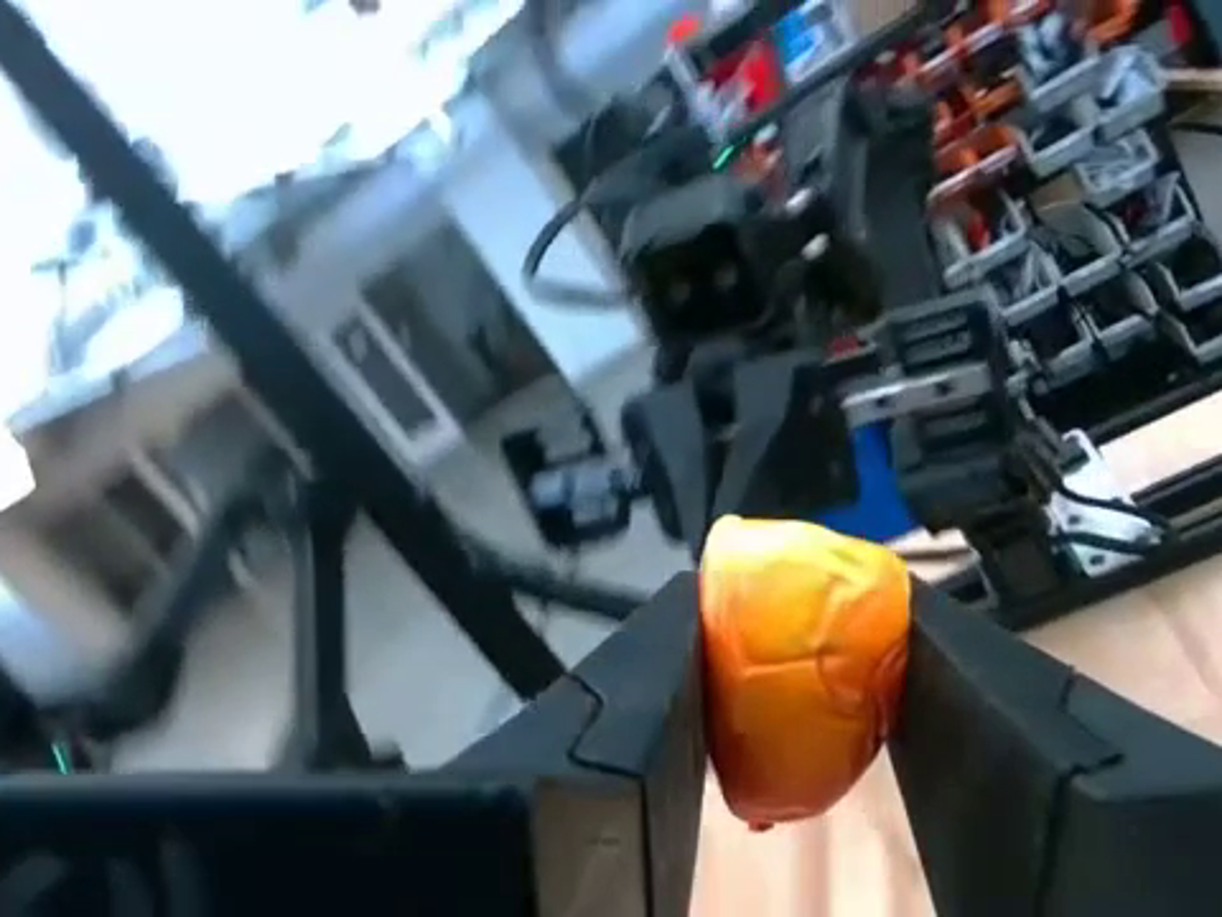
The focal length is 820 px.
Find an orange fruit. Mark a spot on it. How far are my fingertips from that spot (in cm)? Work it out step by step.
Where the fingertips would meet: at (785, 605), depth ≈ 10.9 cm
Orange fruit: at (800, 668), depth ≈ 8.8 cm
Forward = object depth - fingertip depth = 8.8 - 10.9 = -2.1 cm
Right of the fingertips ≈ 0.0 cm
Down from the fingertips ≈ 0.3 cm
Total distance = sqrt(forward^2 + right^2 + down^2) = sqrt((-2.1)^2 + 0.0^2 + 0.3^2) = 2.1 cm
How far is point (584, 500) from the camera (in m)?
0.316
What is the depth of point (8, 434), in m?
3.969
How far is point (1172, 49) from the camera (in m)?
1.912
